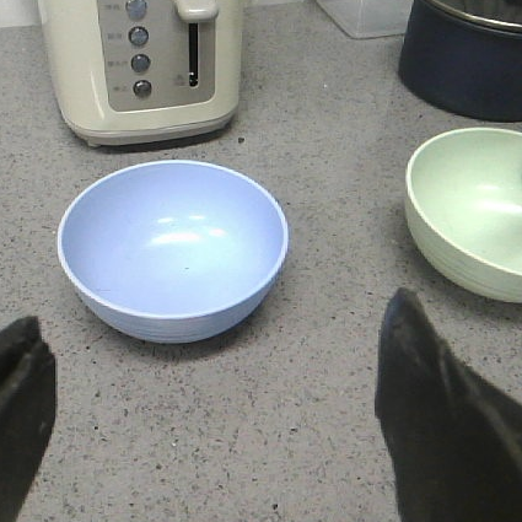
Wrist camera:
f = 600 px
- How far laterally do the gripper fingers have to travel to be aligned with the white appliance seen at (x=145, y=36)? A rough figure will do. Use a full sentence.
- Laterally, the white appliance seen at (x=145, y=36) lies away from the gripper tips by 5 cm left.
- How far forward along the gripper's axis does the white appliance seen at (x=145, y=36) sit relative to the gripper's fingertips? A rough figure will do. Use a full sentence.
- In the gripper's forward direction, the gap from the tips to the white appliance seen at (x=145, y=36) measures 35 cm.
